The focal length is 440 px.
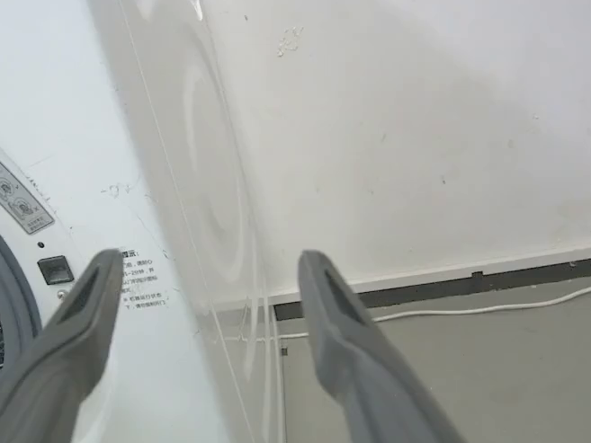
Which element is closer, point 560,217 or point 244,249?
point 244,249

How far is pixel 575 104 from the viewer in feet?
2.669

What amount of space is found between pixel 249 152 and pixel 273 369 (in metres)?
0.377

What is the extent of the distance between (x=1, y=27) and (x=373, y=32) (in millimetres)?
622

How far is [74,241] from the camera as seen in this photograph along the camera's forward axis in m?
0.267

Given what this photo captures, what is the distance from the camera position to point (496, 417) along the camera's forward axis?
0.698 m

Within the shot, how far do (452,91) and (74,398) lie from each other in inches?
31.85

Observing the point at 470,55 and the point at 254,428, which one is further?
the point at 470,55

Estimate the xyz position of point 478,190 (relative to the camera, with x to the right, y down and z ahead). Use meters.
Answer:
(0.313, -0.055, 0.858)

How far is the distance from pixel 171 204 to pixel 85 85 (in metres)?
0.097

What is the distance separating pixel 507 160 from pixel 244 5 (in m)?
0.517

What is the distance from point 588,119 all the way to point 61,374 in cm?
93.5

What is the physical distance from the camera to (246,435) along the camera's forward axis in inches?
15.48

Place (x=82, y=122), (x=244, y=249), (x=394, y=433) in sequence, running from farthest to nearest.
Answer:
(x=244, y=249) → (x=82, y=122) → (x=394, y=433)

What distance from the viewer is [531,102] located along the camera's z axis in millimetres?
806

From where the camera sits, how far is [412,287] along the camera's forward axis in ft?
2.995

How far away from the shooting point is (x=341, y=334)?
87mm

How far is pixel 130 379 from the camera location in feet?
1.044

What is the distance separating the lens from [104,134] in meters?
0.239

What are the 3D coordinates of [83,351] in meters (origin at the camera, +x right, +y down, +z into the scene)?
(-0.038, 0.024, 0.073)

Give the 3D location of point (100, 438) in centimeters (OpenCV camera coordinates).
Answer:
(-16.7, 19.0, 34.7)

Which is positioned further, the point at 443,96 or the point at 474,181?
the point at 474,181

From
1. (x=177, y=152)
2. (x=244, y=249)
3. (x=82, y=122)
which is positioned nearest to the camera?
(x=82, y=122)
